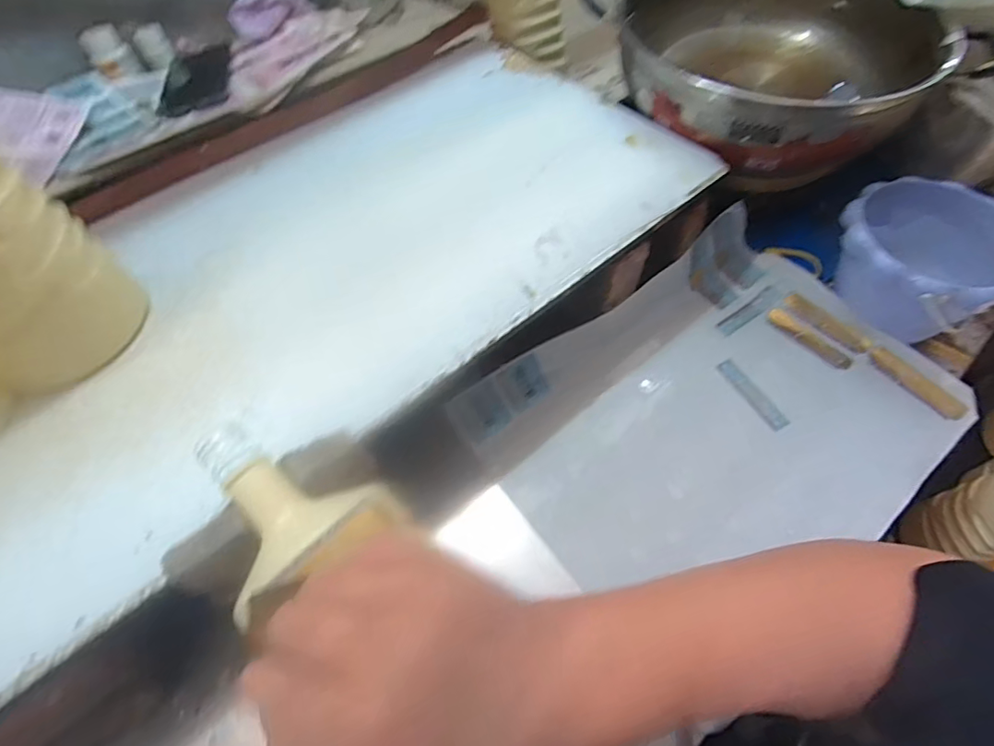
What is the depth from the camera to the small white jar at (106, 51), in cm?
62.5
